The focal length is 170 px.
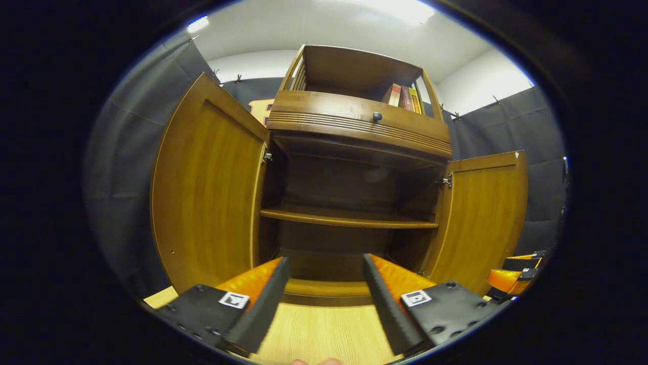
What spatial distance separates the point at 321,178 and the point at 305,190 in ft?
0.303

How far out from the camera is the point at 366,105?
405 mm

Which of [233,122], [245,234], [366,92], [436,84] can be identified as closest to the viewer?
[233,122]

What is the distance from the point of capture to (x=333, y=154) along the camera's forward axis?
1.902 feet

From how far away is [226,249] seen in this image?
0.808 ft

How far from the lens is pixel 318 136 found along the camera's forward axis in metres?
0.400

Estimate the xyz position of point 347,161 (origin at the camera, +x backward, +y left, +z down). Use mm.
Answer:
(-719, -110, -122)

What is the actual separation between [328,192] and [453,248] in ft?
1.833

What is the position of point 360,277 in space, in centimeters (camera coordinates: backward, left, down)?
(-53.6, -15.1, 41.4)

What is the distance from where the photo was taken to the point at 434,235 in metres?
0.419

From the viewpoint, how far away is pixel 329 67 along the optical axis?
2.106ft

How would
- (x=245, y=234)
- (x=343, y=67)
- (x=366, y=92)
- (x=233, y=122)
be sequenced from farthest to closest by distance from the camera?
1. (x=366, y=92)
2. (x=343, y=67)
3. (x=245, y=234)
4. (x=233, y=122)

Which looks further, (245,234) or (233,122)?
(245,234)

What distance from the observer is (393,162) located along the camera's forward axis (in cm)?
56.6

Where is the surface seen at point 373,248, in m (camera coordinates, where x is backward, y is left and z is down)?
(-0.773, -0.272, 0.379)

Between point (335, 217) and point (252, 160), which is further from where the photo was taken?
point (335, 217)

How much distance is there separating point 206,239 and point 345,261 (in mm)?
663

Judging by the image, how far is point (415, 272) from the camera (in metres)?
0.452

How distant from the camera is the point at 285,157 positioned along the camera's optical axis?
64.4cm

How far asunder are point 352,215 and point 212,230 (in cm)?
40.8

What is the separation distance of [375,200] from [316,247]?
0.388m

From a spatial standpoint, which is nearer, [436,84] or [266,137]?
[266,137]

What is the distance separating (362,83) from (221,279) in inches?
42.73
